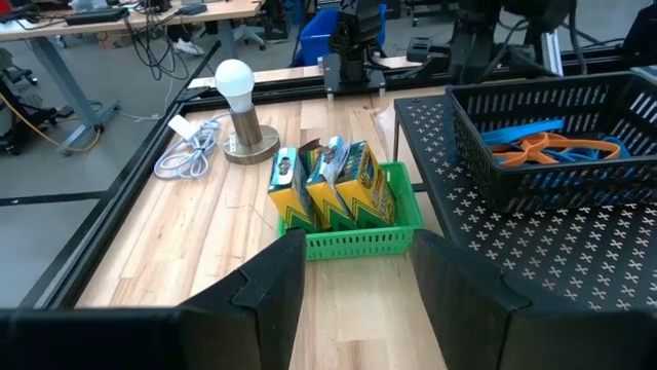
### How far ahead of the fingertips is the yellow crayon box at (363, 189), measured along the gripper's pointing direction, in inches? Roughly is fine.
9 in.

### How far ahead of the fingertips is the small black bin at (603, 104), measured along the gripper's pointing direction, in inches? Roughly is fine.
8 in.

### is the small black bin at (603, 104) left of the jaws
No.

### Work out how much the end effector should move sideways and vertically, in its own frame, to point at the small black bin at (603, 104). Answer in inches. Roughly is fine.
Right: 9 in / up: 1 in.

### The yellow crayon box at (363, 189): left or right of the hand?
Right.

